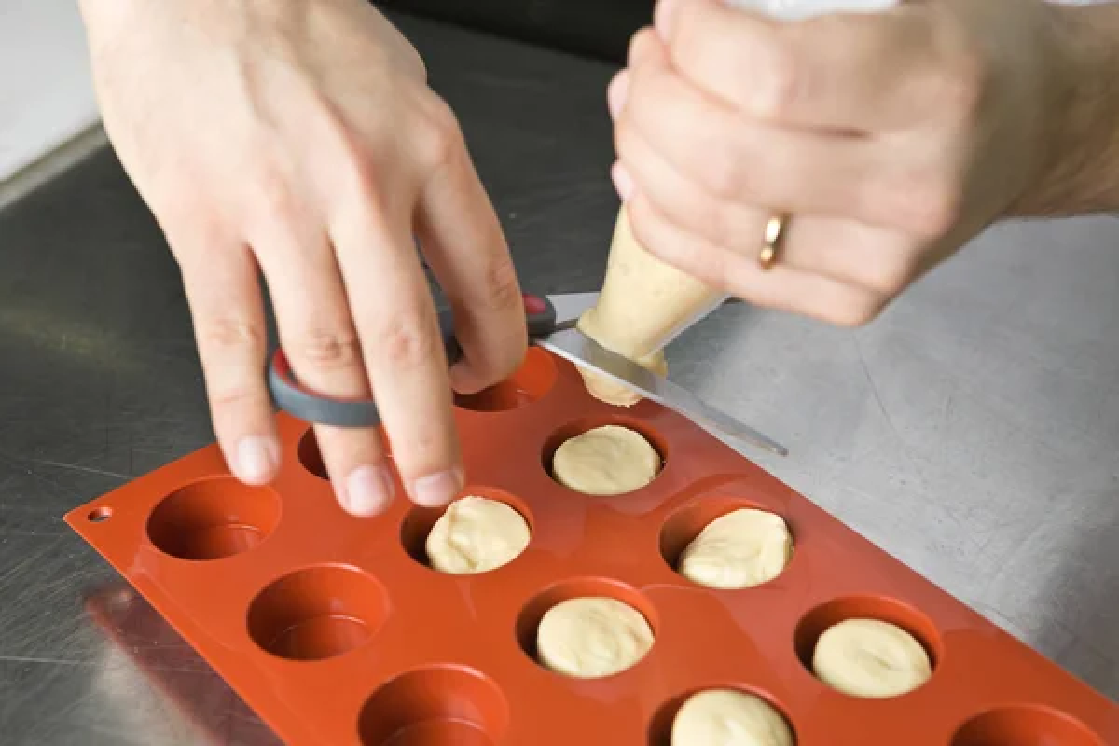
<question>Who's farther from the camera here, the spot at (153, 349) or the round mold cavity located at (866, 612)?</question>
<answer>The spot at (153, 349)</answer>
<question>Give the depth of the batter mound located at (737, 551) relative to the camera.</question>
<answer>21.9 in</answer>
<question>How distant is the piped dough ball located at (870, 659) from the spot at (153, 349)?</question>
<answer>11.2 in</answer>
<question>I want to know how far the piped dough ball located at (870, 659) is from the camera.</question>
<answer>20.7 in</answer>
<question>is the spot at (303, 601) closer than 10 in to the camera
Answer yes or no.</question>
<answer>No</answer>
